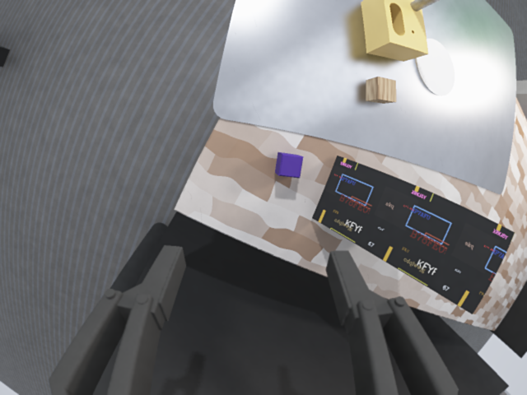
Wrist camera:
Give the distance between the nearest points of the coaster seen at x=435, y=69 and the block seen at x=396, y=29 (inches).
approx. 1.0 inches
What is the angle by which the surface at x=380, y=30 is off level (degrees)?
approx. 90°
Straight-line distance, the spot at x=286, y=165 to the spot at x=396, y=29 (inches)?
approx. 9.2 inches
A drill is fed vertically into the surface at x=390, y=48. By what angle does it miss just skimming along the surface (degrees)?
approx. 0°
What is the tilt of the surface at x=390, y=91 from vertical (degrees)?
approx. 90°
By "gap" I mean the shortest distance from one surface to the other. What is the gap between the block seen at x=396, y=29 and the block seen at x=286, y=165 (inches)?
approx. 6.8 inches
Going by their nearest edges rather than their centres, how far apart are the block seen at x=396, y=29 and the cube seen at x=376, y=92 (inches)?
approx. 1.5 inches
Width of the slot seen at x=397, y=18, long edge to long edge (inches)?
approx. 0.8 inches
